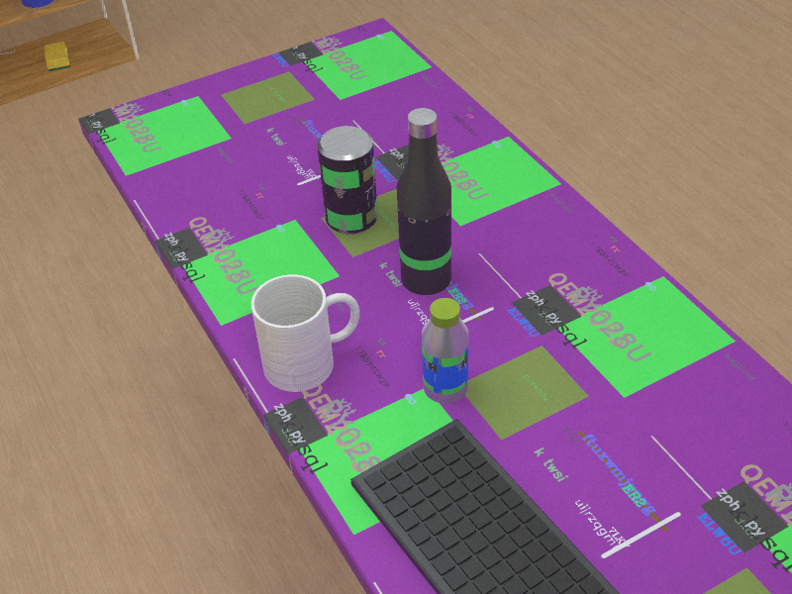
> Does the mug located at <301, 344> lie farther from the camera than the surface at <787, 277>?
no
> Camera-wise, the surface at <448, 394> or the surface at <649, 84>, which is closer? Use a full sentence.
Out of the surface at <448, 394> and the surface at <649, 84>, closest to the camera is the surface at <448, 394>.
> the depth at the bottle located at <424, 210>? Use a full sentence.
The bottle located at <424, 210> lies at roughly 1.15 m from the camera.
> Please report the distance between the lens and the can located at <347, 179>. Use a full sentence.
In camera coordinates, the can located at <347, 179> has a depth of 1.26 m.
> Tell me if the surface at <303, 358> is nearer to the camera than 2 m.
yes
